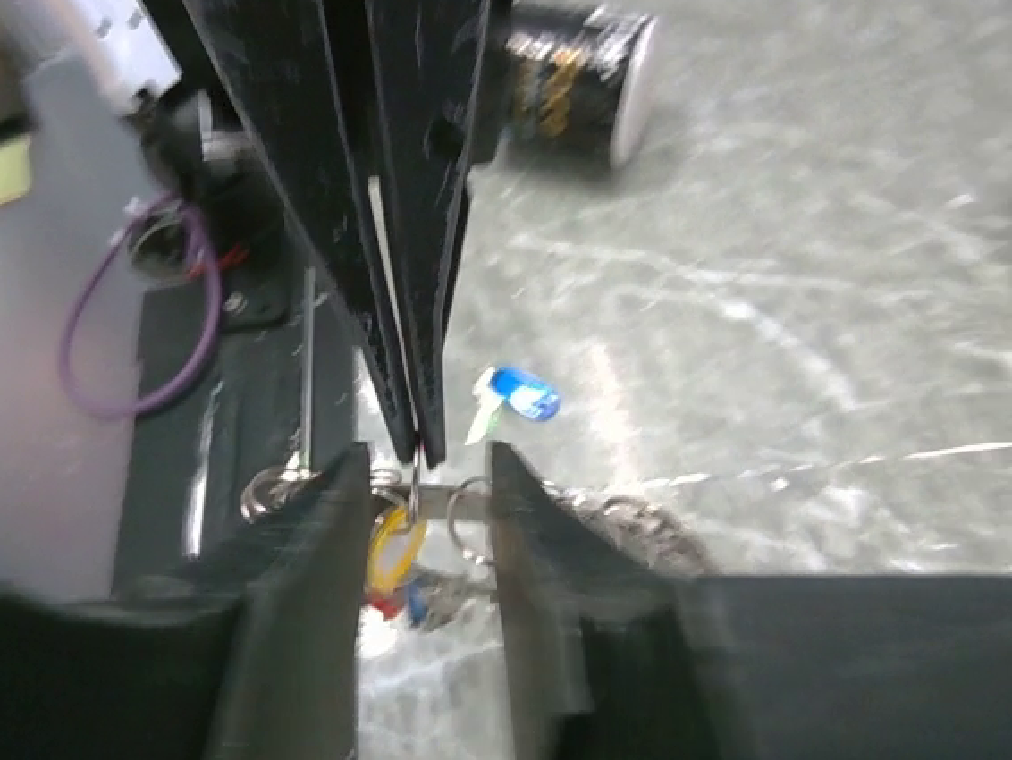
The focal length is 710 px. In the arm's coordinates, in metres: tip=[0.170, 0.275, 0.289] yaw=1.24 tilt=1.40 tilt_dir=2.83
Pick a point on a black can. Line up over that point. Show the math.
Black can: pixel (585, 65)
Where the gripper would land: (508, 653)
Error right in the image ~ 0.070 m
Error up in the image ~ 0.354 m
Image right, in the arm's axes = (cos(yaw), sin(yaw)) = (cos(1.24), sin(1.24)) = (0.325, 0.946)
Image up, in the arm's axes = (-sin(yaw), cos(yaw)) = (-0.946, 0.325)
Move = error right * image right + error up * image up = 0.070 * (0.325, 0.946) + 0.354 * (-0.946, 0.325) = (-0.312, 0.181) m
New position = tip + move = (0.170, 0.275) + (-0.312, 0.181) = (-0.142, 0.456) m
Distance to move = sqrt((-0.312)**2 + 0.181**2) = 0.361 m
Already lined up (within 0.02 m)? 0.361 >= 0.02, so no
